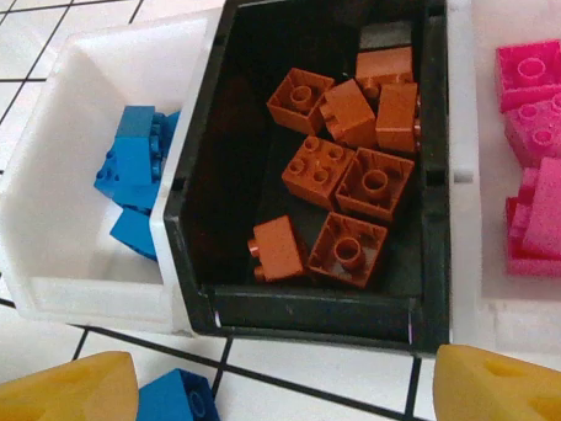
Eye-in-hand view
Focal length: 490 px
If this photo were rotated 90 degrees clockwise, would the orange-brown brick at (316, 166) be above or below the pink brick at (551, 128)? Above
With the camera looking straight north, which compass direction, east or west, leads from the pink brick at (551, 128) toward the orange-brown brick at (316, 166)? West
